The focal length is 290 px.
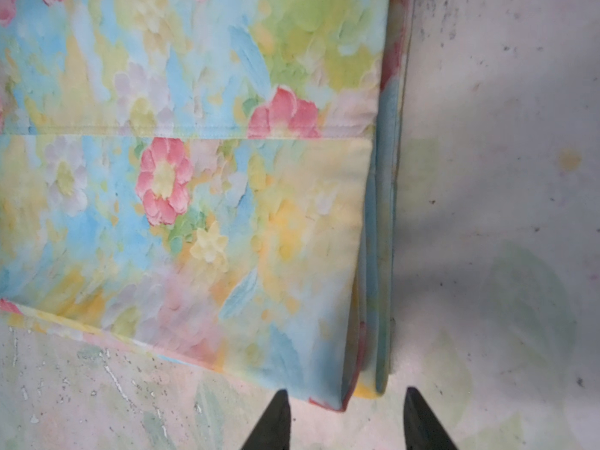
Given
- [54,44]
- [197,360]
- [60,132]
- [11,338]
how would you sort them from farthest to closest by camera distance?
[11,338] > [60,132] > [54,44] > [197,360]

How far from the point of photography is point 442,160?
11.5cm

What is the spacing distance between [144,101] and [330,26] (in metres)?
0.111

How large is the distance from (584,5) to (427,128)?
0.063m

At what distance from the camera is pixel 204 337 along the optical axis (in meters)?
0.142

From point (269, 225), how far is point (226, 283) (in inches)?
1.41

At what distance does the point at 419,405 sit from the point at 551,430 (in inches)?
2.87

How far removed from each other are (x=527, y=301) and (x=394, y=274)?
0.053 metres

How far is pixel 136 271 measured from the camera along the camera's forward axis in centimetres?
18.4

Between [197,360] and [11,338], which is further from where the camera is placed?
[11,338]

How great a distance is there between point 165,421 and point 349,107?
8.97 inches

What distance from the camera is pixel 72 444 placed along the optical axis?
0.277 meters

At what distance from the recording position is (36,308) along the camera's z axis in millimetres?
224

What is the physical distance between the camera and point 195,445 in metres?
0.199

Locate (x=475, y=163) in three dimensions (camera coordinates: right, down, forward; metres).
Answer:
(0.072, -0.023, 0.109)

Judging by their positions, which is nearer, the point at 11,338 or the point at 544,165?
the point at 544,165

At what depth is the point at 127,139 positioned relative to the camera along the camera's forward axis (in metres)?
0.185

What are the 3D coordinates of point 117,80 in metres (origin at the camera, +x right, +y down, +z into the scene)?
(-0.097, -0.073, 0.178)

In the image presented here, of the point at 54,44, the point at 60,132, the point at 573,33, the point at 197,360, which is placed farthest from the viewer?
the point at 60,132

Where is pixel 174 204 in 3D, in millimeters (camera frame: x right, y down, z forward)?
(-66, -10, 170)

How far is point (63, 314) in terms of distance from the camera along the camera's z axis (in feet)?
0.678

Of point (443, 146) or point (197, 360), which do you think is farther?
point (197, 360)

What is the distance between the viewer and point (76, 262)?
0.716ft
